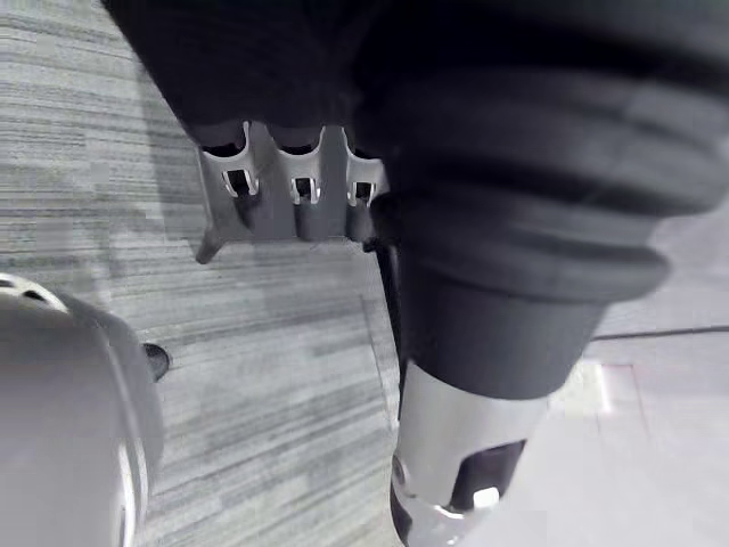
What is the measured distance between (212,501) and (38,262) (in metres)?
0.462

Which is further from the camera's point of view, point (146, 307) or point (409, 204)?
point (146, 307)

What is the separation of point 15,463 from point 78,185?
2.013 ft

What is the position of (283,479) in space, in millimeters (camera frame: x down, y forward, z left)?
(369, 657, 178)

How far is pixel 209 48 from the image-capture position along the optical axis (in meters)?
0.061

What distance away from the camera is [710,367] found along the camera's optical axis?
42.2 centimetres

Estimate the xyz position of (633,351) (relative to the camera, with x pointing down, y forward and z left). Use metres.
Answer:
(0.092, 0.483, -0.358)

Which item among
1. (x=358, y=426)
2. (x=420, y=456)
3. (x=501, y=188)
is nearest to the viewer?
(x=501, y=188)

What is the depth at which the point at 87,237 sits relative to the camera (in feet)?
1.765

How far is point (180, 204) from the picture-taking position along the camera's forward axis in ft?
2.038

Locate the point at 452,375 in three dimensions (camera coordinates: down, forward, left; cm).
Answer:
(1.8, 7.0, -1.5)

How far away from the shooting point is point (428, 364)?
73mm

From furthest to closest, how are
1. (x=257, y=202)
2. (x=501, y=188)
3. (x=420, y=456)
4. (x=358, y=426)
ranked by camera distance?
(x=358, y=426) > (x=257, y=202) > (x=420, y=456) > (x=501, y=188)

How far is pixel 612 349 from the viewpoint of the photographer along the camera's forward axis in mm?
503

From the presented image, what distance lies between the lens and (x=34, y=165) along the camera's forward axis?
51.2 cm

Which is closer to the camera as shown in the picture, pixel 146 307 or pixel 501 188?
pixel 501 188

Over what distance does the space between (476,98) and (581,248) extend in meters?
0.028

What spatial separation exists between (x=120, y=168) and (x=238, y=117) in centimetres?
63.5

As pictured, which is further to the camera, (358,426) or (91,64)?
(358,426)

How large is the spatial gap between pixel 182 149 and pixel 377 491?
81.4 cm

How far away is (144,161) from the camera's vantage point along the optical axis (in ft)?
1.919

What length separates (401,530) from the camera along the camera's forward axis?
9.6 cm

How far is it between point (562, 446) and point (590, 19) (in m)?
0.679
